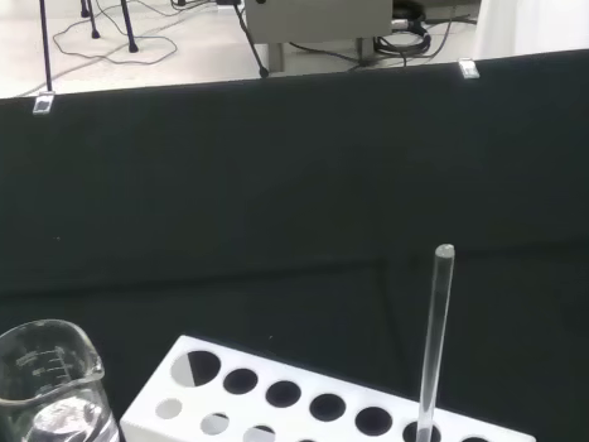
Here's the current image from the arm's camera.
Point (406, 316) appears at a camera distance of 61.9 centimetres.
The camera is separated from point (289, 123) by 85.5 centimetres.
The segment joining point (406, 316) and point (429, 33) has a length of 214.3 centimetres.
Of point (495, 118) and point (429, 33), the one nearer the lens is point (495, 118).
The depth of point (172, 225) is 73.0 centimetres.
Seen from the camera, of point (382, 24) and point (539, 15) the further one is point (382, 24).
